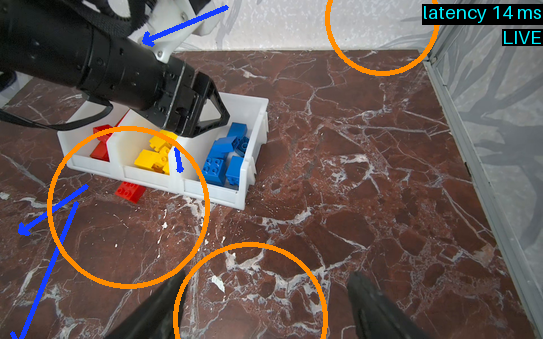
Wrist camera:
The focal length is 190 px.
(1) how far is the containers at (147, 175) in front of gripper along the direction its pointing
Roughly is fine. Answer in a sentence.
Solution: Depth-wise, along the approach, the containers at (147, 175) lie in front of the fingers by 9 in.
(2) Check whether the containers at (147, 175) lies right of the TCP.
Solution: Nope
